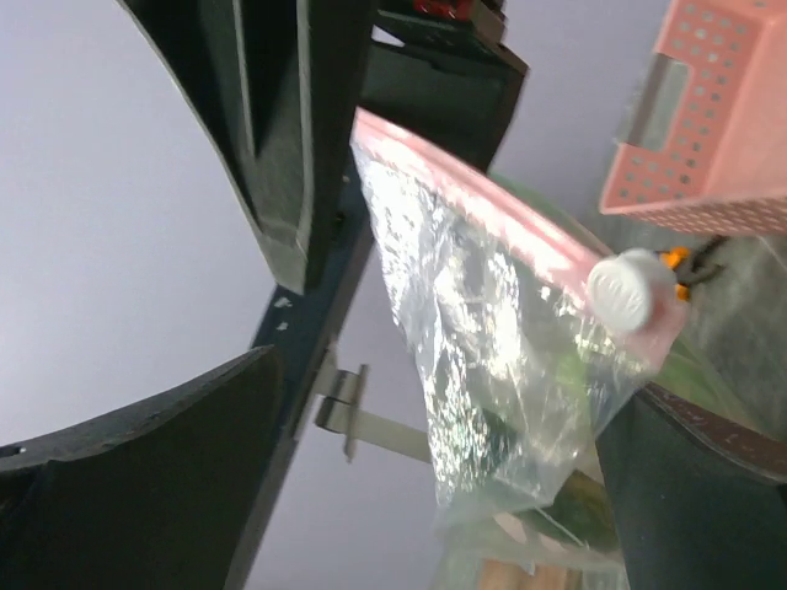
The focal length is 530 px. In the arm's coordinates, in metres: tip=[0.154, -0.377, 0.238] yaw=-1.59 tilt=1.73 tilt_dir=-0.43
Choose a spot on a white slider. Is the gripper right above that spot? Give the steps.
White slider: pixel (626, 290)
Going straight down, the gripper lands at: (433, 360)
Offset right in the picture ≈ 0.051 m
Offset up in the picture ≈ -0.036 m (measured parallel to the ground, though from here the point appears above the landing spot)
Picture right, in the arm's axes = (cos(yaw), sin(yaw)) = (cos(-1.59), sin(-1.59)) = (-0.019, -1.000)
Picture up, in the arm's axes = (-sin(yaw), cos(yaw)) = (1.000, -0.019)
Move = offset right * picture right + offset up * picture up = 0.051 * (-0.019, -1.000) + (-0.036) * (1.000, -0.019) = (-0.037, -0.050) m
New position = tip + move = (0.154, -0.377) + (-0.037, -0.050) = (0.117, -0.427) m
Distance to move = sqrt((-0.037)^2 + (-0.050)^2) = 0.062 m
Lined up (within 0.02 m)? 0.062 >= 0.02, so no
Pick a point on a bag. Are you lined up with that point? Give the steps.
Bag: pixel (488, 357)
Going straight down, the gripper lands at: (433, 360)
Offset right in the picture ≈ 0.016 m
Offset up in the picture ≈ -0.016 m
Picture right, in the arm's axes = (cos(yaw), sin(yaw)) = (cos(-1.59), sin(-1.59)) = (-0.019, -1.000)
Picture up, in the arm's axes = (-sin(yaw), cos(yaw)) = (1.000, -0.019)
Move = offset right * picture right + offset up * picture up = 0.016 * (-0.019, -1.000) + (-0.016) * (1.000, -0.019) = (-0.016, -0.016) m
New position = tip + move = (0.154, -0.377) + (-0.016, -0.016) = (0.138, -0.393) m
Distance to move = sqrt((-0.016)^2 + (-0.016)^2) = 0.023 m
Lined up (within 0.02 m)? 0.023 >= 0.02, so no
